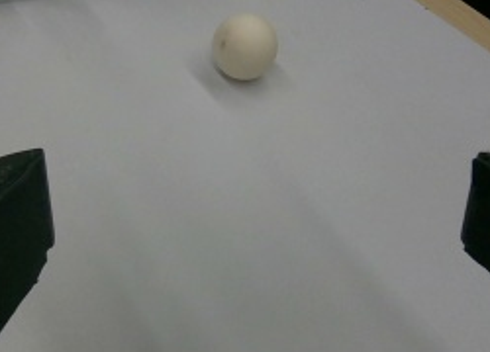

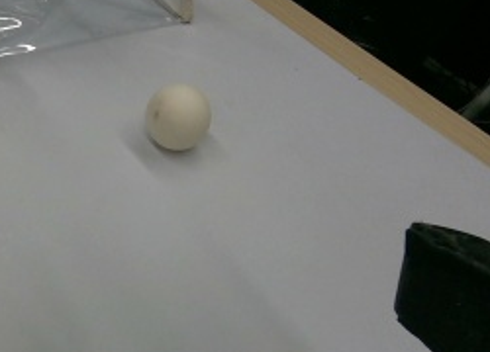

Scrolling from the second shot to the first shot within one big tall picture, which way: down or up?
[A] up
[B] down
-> B
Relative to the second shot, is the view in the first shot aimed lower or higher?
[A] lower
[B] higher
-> A
